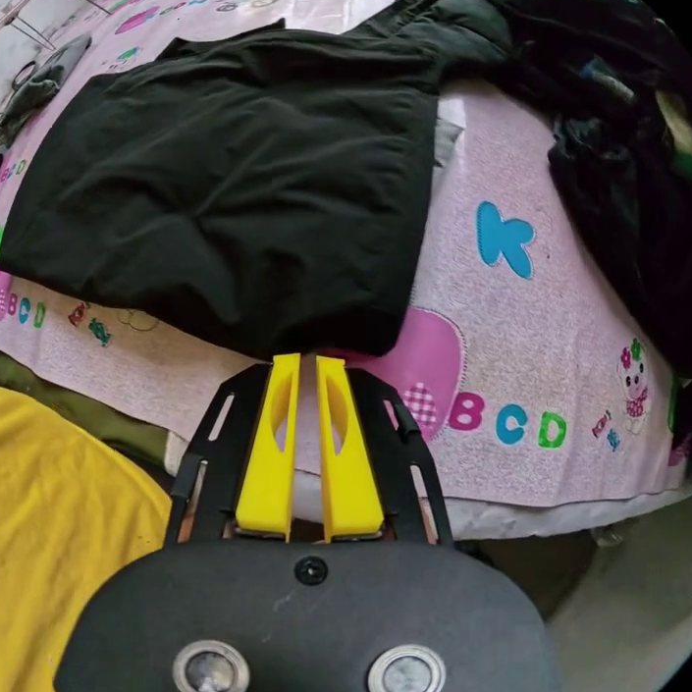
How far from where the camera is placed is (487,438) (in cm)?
31.4

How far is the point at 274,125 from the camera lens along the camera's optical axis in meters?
0.26

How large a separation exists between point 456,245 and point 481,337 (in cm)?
11.0

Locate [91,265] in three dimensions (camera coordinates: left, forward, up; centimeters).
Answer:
(31.4, 24.0, 10.8)

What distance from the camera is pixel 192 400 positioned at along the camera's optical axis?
0.29 metres

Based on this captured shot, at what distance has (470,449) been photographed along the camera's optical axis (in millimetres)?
311

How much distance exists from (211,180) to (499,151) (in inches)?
15.92

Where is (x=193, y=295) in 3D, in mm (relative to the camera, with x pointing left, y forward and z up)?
(153, 248, 53)

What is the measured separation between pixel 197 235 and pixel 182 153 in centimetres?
13.3

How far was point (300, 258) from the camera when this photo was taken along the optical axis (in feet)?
0.78

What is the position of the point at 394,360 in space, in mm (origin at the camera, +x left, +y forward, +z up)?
(-53, 299, -16)

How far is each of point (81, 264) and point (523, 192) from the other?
0.62 m

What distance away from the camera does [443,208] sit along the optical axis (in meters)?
0.30

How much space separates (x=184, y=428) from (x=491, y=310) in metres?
0.41

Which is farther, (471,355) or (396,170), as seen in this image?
(471,355)

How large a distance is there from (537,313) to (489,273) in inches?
3.70

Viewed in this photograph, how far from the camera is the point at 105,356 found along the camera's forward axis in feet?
0.97

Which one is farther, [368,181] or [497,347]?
[497,347]

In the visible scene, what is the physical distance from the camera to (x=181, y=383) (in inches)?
11.69

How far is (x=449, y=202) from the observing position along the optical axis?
305 mm
